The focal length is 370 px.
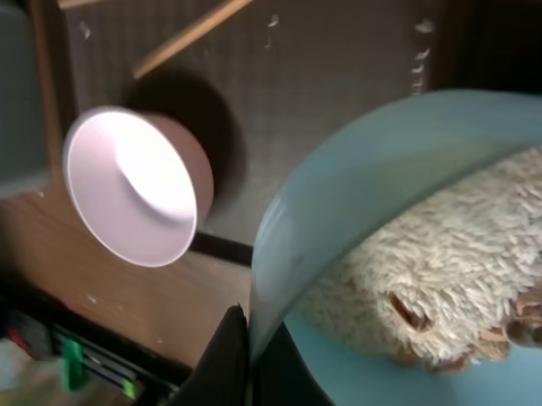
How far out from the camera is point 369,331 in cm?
13.7

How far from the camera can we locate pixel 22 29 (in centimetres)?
29.5

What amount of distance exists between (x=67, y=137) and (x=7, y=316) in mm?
282

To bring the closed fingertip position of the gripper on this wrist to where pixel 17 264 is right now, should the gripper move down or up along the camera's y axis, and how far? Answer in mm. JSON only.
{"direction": "down", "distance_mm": 45}

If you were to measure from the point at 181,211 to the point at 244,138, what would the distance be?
8.9cm

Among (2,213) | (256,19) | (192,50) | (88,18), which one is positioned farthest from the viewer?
(2,213)

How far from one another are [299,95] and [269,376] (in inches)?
7.81

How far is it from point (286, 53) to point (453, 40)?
92 millimetres

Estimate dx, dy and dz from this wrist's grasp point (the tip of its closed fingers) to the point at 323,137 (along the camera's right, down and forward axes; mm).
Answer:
(40, -77, 144)

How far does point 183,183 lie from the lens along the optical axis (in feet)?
0.954

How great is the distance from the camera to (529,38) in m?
0.185

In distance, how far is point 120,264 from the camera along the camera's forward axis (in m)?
0.368

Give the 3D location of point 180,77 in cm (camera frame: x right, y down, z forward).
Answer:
(-6.6, -9.2, 26.2)

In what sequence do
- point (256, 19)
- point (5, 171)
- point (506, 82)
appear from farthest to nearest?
point (5, 171)
point (256, 19)
point (506, 82)

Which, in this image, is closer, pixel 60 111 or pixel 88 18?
pixel 88 18

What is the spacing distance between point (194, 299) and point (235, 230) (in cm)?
9.5

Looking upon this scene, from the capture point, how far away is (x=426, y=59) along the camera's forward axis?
0.664 ft

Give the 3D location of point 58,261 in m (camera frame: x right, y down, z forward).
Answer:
(-0.248, 0.068, 0.411)

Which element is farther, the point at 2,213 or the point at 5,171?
the point at 2,213

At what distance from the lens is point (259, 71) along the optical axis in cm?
23.9

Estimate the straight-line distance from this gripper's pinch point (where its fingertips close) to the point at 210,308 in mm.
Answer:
257

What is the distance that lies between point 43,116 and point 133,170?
0.118m

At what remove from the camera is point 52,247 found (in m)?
0.405

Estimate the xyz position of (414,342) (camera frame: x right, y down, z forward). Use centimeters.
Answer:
(5.2, 5.0, 13.5)

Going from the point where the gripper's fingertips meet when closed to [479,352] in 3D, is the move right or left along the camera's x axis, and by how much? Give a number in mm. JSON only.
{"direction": "right", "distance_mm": 78}

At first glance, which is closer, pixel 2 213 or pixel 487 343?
pixel 487 343

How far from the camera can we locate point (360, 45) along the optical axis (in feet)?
0.695
